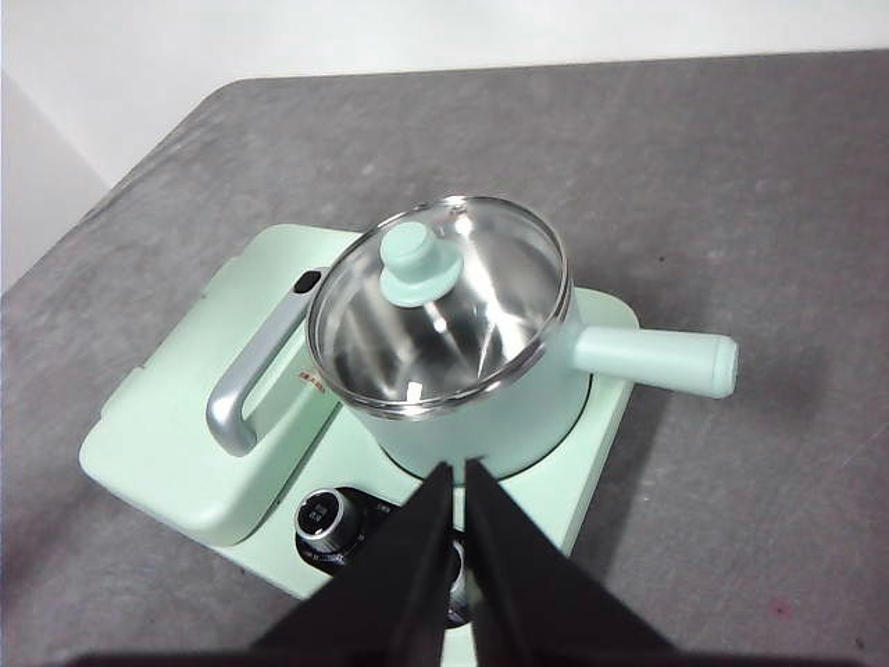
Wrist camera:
the lid lateral position vs fingertips: Left by 0.8 cm
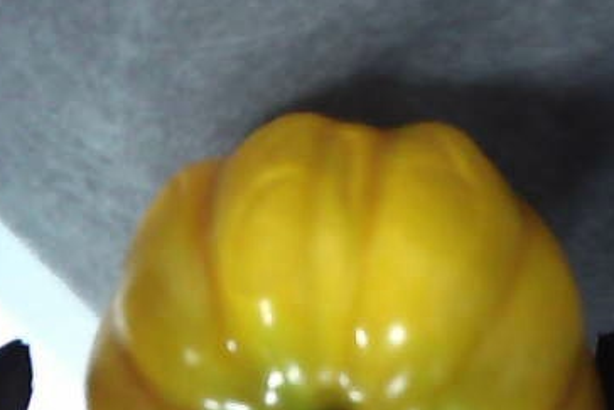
the yellow-orange pumpkin lateral position vs fingertips: Right by 0.4 cm
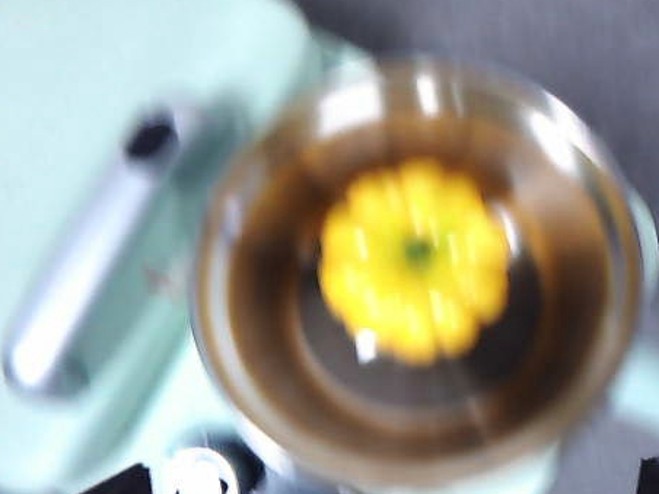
the pumpkin at column 414, row 258 lateral position vs fingertips: Right by 0.8 cm
